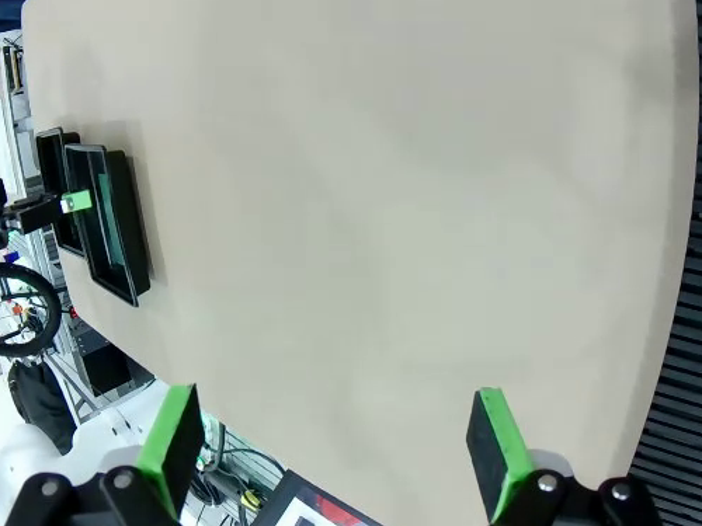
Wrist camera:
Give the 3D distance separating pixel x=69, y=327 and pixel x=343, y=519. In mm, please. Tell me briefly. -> Straight-line distance, pixel x=69, y=327 to pixel x=343, y=519: 1568 millimeters.
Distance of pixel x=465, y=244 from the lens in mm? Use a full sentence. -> The image puts pixel x=465, y=244 at a depth of 280 millimeters.
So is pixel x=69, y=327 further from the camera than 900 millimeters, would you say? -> Yep
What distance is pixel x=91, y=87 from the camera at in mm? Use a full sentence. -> In camera coordinates, pixel x=91, y=87 has a depth of 534 millimeters.
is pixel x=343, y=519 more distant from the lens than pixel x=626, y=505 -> Yep
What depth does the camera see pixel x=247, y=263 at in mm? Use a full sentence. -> Pixel x=247, y=263 has a depth from the camera of 425 millimeters.
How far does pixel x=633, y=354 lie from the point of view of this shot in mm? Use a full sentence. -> In this image, the depth of pixel x=633, y=354 is roughly 230 millimeters.
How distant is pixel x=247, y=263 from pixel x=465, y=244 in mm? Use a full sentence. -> The Euclidean distance from pixel x=465, y=244 to pixel x=247, y=263 measures 211 millimeters.
